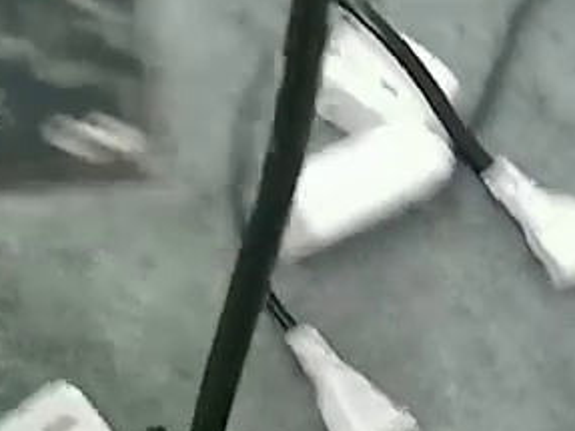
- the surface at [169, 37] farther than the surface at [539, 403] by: 44 millimetres
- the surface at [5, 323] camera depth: 240 millimetres
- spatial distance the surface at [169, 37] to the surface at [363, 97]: 66 millimetres
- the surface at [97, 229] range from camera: 256 millimetres
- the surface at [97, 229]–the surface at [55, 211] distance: 14 millimetres
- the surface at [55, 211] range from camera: 259 millimetres
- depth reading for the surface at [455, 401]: 253 millimetres
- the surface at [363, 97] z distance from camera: 298 millimetres
